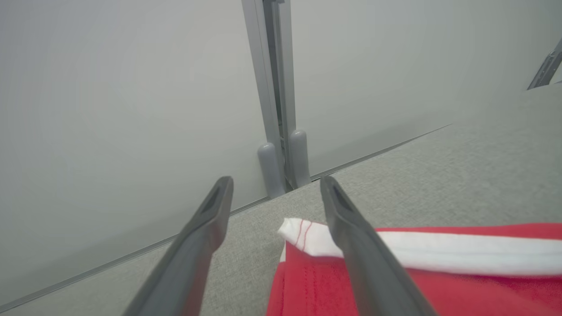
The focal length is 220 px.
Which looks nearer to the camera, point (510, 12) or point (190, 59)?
point (190, 59)

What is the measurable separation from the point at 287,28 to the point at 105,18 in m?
0.237

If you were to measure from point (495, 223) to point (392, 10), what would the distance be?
0.395 m

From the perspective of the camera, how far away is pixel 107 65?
273 mm

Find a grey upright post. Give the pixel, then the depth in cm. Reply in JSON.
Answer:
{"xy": [273, 85], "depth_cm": 39.8}

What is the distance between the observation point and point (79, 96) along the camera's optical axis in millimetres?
278

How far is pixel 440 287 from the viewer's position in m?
0.123

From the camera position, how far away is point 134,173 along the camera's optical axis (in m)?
0.371

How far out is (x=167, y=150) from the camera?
14.67 inches

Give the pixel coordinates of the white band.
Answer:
(441,250)

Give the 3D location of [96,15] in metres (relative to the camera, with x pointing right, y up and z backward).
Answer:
(-0.208, 0.162, -0.242)

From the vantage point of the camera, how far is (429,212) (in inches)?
6.45

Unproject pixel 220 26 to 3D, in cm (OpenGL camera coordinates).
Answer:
(-8.2, 17.9, -30.2)

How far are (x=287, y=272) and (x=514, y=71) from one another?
973mm

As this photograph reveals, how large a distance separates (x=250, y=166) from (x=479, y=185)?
0.377 metres

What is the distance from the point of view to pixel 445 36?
18.70 inches

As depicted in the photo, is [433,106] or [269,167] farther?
[433,106]

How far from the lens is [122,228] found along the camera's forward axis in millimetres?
423

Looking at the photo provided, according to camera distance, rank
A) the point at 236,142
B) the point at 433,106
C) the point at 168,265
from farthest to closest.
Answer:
the point at 433,106 → the point at 236,142 → the point at 168,265
